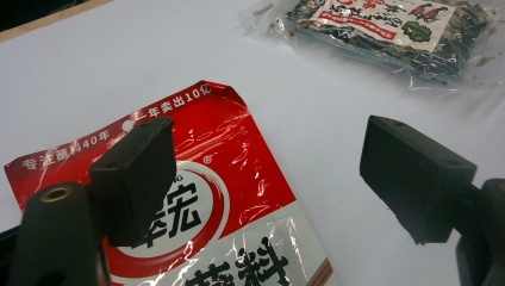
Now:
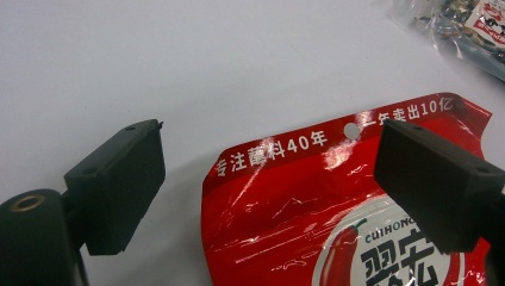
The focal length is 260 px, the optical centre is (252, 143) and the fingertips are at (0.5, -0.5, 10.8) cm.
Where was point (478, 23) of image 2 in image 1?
[322, 13]
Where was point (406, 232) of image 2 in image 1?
[175, 188]
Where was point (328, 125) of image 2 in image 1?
[111, 126]
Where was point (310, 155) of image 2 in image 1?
[98, 147]
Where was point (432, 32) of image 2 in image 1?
[282, 33]
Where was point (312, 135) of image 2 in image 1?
[100, 134]
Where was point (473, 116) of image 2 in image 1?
[227, 92]
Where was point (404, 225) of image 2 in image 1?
[172, 183]
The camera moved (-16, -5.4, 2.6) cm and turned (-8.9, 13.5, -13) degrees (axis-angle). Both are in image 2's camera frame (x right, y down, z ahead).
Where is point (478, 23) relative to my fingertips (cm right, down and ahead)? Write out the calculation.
Same point in image 1: (322, 13)
Lens distortion: small
Without the rotation = (322, 13) rotated by (8.9, -13.5, 13) degrees = (296, -20)
Parallax in x = 296 - 478 = -182 px
Pixels from centre = 296 - 252 = 44 px
Depth = (focal length * move right - pixels from centre * move ahead) / parallax = (260 * (-16) - 44 * 2.6) / (-182) = (-4160 - 114.4) / (-182) = -4274.4 / (-182) = 23.5 cm
Right of the camera ~ 20.6 cm
Down from the camera ~ -11.0 cm
From the fingertips = (right, down, depth) - fingertips = (20.6, -11.0, 23.5) - (0.5, -0.5, 10.8) = (20.1, -10.5, 12.7) cm
Would the fingertips close on that exact spot? no
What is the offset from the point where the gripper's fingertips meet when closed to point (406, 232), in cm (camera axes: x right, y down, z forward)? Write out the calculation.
Same point in image 1: (175, 188)
Lens distortion: small
Without the rotation = (175, 188) rotated by (8.9, -13.5, 13) degrees = (99, 122)
Parallax in x = 99 - 406 = -307 px
Pixels from centre = 99 - 252 = -153 px
Depth = (focal length * move right - pixels from centre * move ahead) / parallax = (260 * (-16) - (-153) * 2.6) / (-307) = (-4160 - (-397.8)) / (-307) = -3762.2 / (-307) = 12.3 cm
Right of the camera = (x - centre x) * depth / focal length = (406 - 252) * 12.3 / 260 = 7.3 cm
Down from the camera = (y - centre y) * depth / focal length = (232 - 143) * 12.3 / 260 = 4.2 cm
From the fingertips = (right, down, depth) - fingertips = (7.3, 4.2, 12.3) - (0.5, -0.5, 10.8) = (6.8, 4.7, 1.5) cm
Would the fingertips close on that exact spot? no
